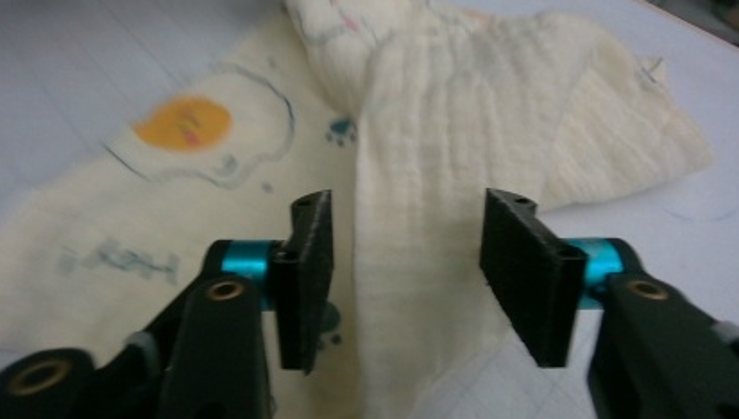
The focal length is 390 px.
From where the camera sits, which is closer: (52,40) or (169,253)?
(169,253)

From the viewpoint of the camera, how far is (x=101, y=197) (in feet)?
0.466

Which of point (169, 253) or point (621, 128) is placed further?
point (621, 128)

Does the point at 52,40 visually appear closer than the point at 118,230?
No

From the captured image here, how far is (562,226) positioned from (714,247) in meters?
0.072

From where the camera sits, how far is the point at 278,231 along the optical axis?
0.145 m

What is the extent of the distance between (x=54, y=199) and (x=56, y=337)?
2.07 inches

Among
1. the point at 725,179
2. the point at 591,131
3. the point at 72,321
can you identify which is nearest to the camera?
the point at 72,321

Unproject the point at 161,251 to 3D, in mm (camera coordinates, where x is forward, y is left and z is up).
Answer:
(134, 72, -15)

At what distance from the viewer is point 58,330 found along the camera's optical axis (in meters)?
0.115

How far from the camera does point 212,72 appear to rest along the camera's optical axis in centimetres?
18.9

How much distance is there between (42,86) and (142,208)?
85 mm

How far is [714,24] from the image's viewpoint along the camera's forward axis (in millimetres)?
1845

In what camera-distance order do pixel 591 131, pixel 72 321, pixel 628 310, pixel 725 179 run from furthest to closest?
pixel 725 179, pixel 591 131, pixel 72 321, pixel 628 310

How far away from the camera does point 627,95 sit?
0.173 meters

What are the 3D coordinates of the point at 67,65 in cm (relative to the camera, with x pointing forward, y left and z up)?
(17.8, 14.0, 6.7)

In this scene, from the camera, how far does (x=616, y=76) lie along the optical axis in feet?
0.571

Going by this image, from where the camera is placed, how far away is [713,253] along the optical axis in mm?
170

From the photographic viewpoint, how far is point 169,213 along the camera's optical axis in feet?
0.467

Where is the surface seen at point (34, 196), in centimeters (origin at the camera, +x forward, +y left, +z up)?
(13.9, 12.1, 0.5)

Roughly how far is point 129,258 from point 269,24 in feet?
0.499

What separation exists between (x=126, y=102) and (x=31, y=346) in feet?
0.344

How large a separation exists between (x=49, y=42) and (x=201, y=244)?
0.462 ft
